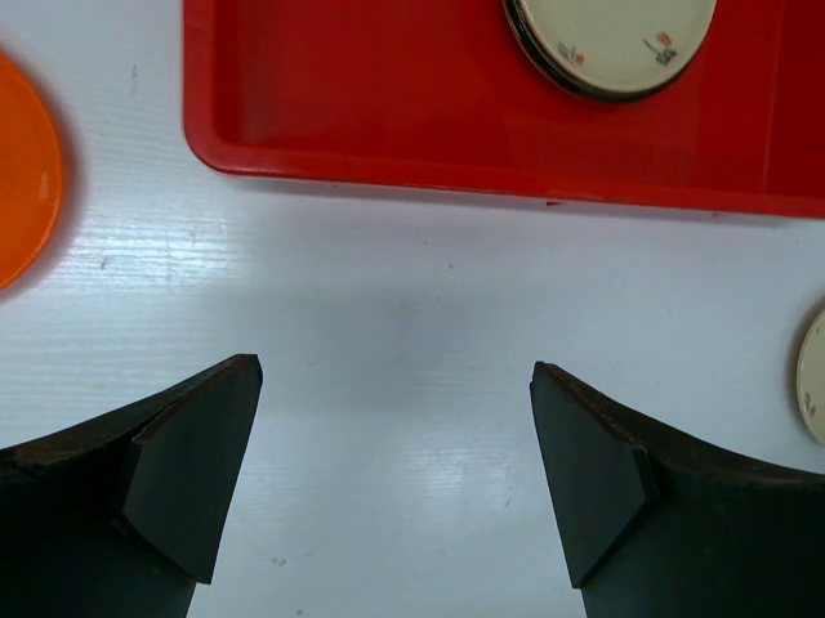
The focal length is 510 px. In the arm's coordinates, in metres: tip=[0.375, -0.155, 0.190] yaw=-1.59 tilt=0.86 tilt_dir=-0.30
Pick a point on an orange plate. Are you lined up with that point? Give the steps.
Orange plate: pixel (30, 147)
Spot straight below the gripper: (318, 322)
Offset right in the picture ≈ -0.146 m
Offset up in the picture ≈ 0.093 m
Picture right, in the arm's axes = (cos(yaw), sin(yaw)) = (cos(-1.59), sin(-1.59)) = (-0.019, -1.000)
Picture up, in the arm's axes = (-sin(yaw), cos(yaw)) = (1.000, -0.019)
Move = offset right × picture right + offset up × picture up = -0.146 × (-0.019, -1.000) + 0.093 × (1.000, -0.019) = (0.096, 0.144) m
Target = tip + move = (0.375, -0.155) + (0.096, 0.144) = (0.471, -0.011) m
Distance to move = √(0.096² + 0.144²) = 0.173 m
Lined up (within 0.02 m)? 0.173 ≥ 0.02, so no
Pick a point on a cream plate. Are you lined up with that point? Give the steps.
Cream plate: pixel (620, 45)
Spot straight below the gripper: (318, 322)
Offset right in the picture ≈ 0.187 m
Offset up in the picture ≈ 0.177 m
Picture right, in the arm's axes = (cos(yaw), sin(yaw)) = (cos(-1.59), sin(-1.59)) = (-0.019, -1.000)
Picture up, in the arm's axes = (-sin(yaw), cos(yaw)) = (1.000, -0.019)
Move = offset right × picture right + offset up × picture up = 0.187 × (-0.019, -1.000) + 0.177 × (1.000, -0.019) = (0.173, -0.190) m
Target = tip + move = (0.375, -0.155) + (0.173, -0.190) = (0.548, -0.345) m
Distance to move = √(0.173² + (-0.190)²) = 0.257 m
Lined up (within 0.02 m)? 0.257 ≥ 0.02, so no
